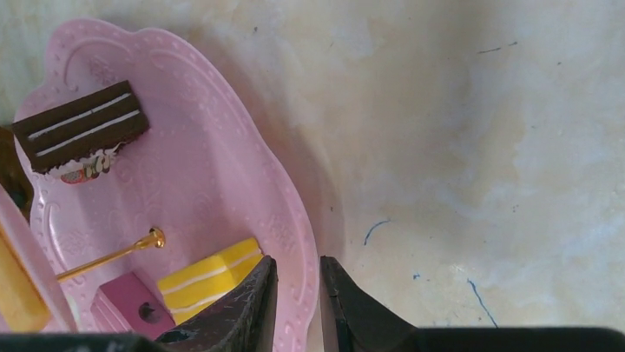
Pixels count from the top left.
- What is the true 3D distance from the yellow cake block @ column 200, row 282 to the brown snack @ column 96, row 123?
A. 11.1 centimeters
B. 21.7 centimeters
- A. 11.1 centimeters
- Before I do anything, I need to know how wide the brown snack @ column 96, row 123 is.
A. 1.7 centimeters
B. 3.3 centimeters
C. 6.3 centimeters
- B. 3.3 centimeters
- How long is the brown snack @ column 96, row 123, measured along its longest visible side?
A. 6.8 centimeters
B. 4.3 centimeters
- A. 6.8 centimeters
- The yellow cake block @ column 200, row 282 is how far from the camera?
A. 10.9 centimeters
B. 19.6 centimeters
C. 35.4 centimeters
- B. 19.6 centimeters
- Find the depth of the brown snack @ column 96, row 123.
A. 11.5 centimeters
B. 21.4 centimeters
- B. 21.4 centimeters
